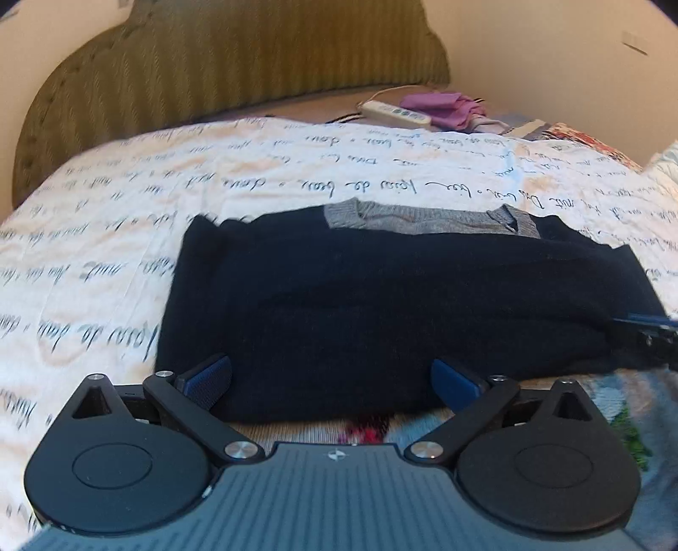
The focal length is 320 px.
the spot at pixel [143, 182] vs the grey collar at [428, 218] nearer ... The grey collar at [428, 218]
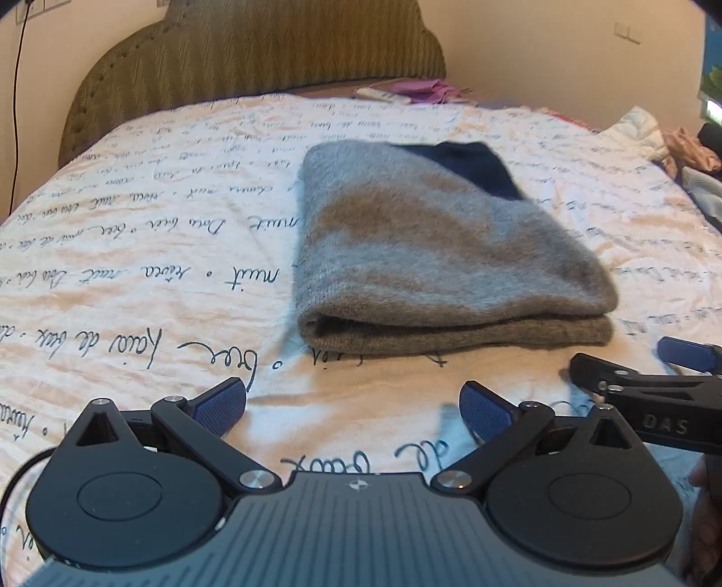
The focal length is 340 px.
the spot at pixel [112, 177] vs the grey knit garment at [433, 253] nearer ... The grey knit garment at [433, 253]
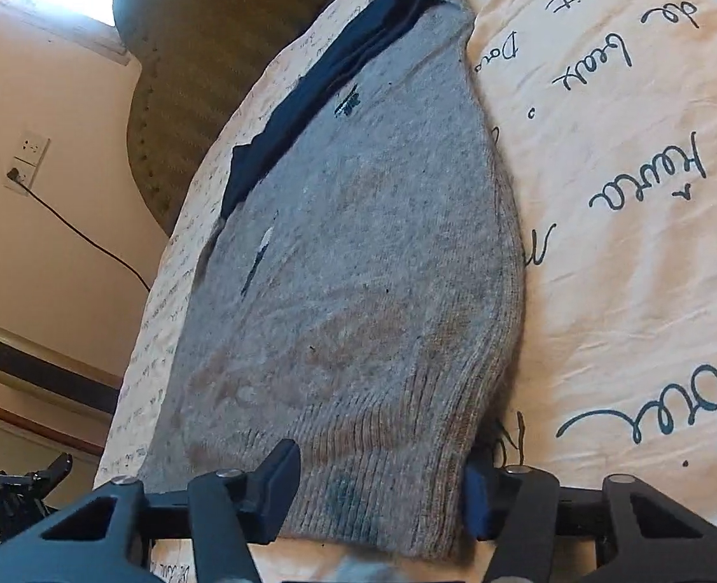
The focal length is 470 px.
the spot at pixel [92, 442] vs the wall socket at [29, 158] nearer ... The wall socket at [29, 158]
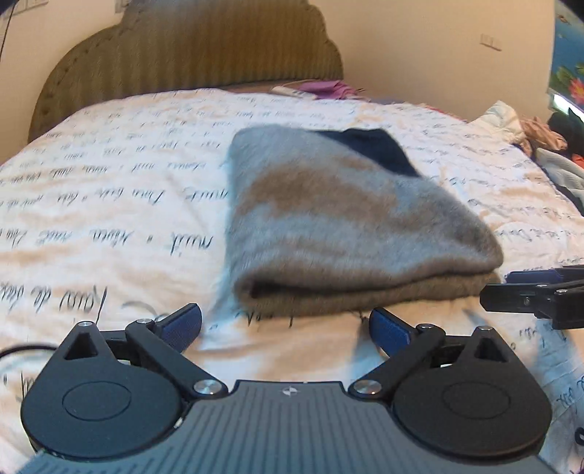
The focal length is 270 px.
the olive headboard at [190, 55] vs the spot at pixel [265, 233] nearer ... The spot at pixel [265, 233]
